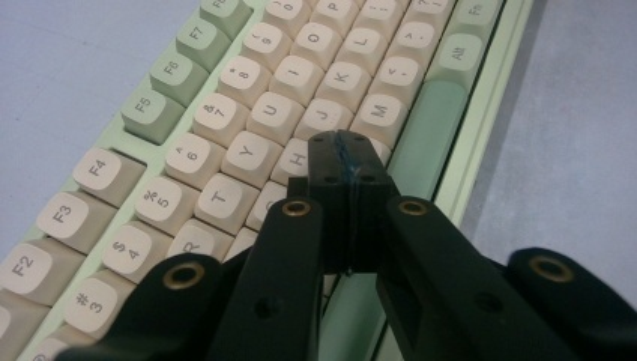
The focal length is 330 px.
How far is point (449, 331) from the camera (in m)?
0.051
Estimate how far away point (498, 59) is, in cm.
13.0
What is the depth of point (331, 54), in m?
0.134
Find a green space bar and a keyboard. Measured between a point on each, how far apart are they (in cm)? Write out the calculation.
Green space bar: pixel (352, 321), depth ≈ 9.5 cm
Keyboard: pixel (275, 71), depth ≈ 12.9 cm
Gap in the image plane ≈ 8.8 cm
Depth gap = 12.9 - 9.5 = 3.4 cm
Straight-line distance = sqrt(gap in the image plane^2 + depth gap^2) = sqrt(8.8^2 + 3.4^2) = 9.4 cm
